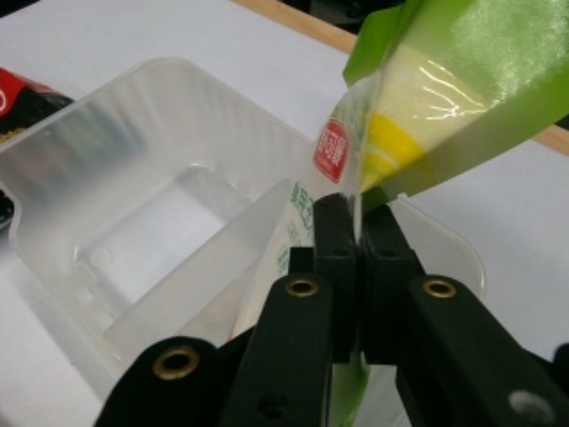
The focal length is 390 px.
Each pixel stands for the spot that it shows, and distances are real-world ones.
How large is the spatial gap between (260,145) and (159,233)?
0.10m

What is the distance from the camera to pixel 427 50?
0.09 meters

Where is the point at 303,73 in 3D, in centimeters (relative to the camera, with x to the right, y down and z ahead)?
(1.9, -13.6, 37.6)

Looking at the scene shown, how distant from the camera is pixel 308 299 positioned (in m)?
0.07

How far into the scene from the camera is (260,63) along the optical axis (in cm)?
38.9

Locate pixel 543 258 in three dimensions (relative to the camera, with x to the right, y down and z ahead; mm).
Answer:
(179, 31, 253)

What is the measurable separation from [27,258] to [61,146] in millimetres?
74

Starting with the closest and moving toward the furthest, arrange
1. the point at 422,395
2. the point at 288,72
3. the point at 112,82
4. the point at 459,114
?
1. the point at 422,395
2. the point at 459,114
3. the point at 112,82
4. the point at 288,72

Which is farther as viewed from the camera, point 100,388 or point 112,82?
point 112,82

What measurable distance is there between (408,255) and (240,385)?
4.3 centimetres

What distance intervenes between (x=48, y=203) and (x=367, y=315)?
0.883ft

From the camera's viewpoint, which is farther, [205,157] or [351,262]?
[205,157]

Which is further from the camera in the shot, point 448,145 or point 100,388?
point 100,388

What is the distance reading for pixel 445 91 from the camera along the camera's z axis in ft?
0.30

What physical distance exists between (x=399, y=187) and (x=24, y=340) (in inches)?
10.14

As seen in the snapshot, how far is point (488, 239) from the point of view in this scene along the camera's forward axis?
26.4 centimetres

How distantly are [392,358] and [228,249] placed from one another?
0.19 metres

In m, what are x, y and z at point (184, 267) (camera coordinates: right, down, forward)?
(-0.066, 0.036, 0.264)

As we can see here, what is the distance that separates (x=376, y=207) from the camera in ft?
0.34

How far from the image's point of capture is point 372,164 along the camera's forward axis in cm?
9.6

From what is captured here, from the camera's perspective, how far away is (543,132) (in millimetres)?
334

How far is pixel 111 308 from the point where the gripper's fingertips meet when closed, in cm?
20.1

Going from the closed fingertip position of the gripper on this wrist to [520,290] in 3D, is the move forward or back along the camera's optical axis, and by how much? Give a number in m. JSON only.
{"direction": "forward", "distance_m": 0.131}

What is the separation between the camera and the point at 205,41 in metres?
0.41

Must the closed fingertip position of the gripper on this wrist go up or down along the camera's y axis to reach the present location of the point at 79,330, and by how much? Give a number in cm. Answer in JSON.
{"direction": "down", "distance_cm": 6.2}

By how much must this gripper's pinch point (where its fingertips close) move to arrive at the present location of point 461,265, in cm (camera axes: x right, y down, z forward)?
(6.3, 1.7, 5.7)

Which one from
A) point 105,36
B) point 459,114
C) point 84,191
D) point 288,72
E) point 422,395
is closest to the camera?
point 422,395
